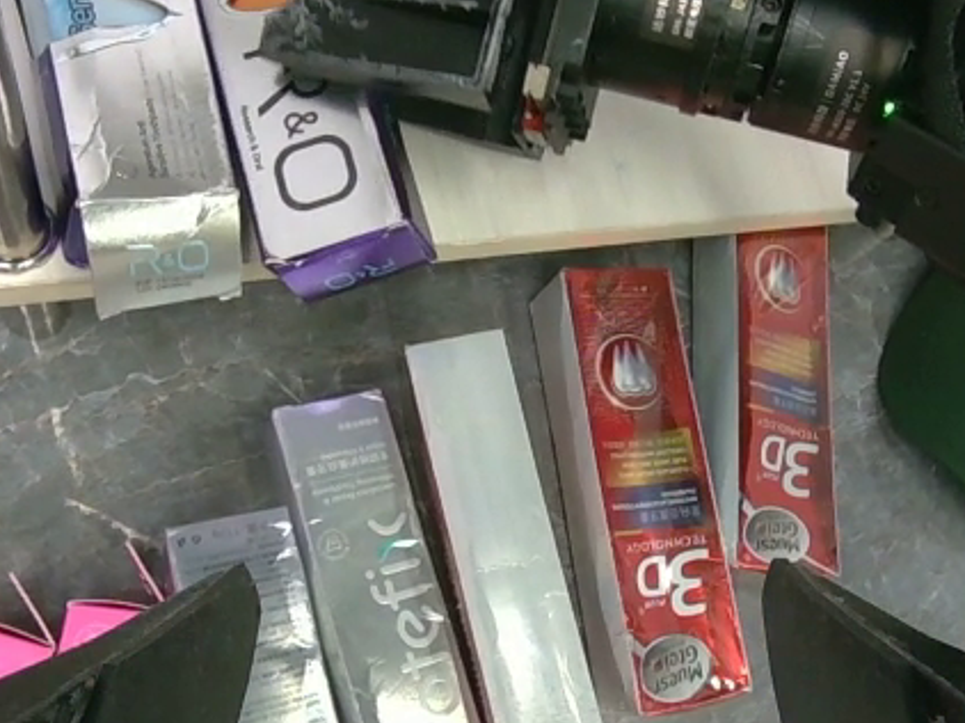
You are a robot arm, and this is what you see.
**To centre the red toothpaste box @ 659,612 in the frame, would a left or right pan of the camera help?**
Right

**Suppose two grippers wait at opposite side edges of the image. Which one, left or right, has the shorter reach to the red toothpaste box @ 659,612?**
Right

